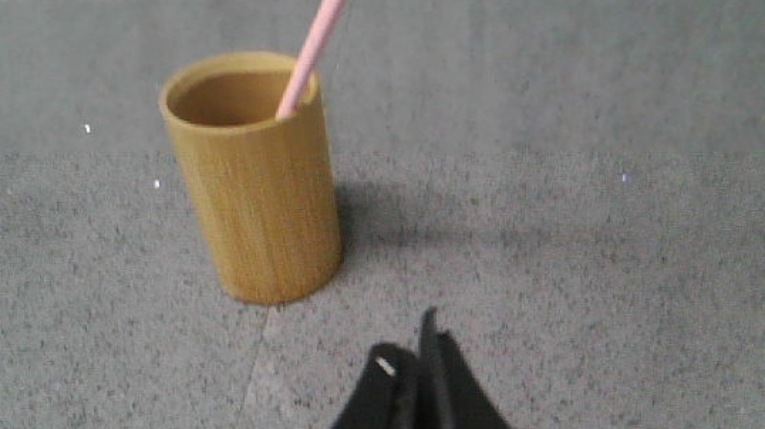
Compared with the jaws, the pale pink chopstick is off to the left.
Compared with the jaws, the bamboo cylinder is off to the left.
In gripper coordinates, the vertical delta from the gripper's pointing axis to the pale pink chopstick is 1.0 inches up.
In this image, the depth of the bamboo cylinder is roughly 13.9 inches.
